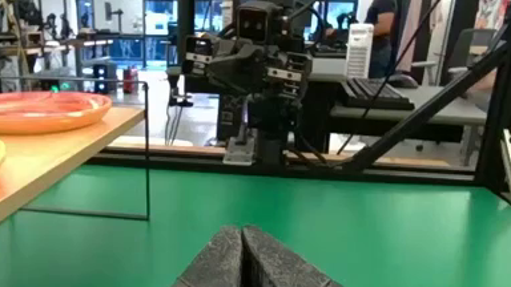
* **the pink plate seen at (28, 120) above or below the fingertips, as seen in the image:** above
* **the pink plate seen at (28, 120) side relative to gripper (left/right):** left
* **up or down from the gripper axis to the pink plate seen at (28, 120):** down
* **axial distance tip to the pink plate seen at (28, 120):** 29 centimetres
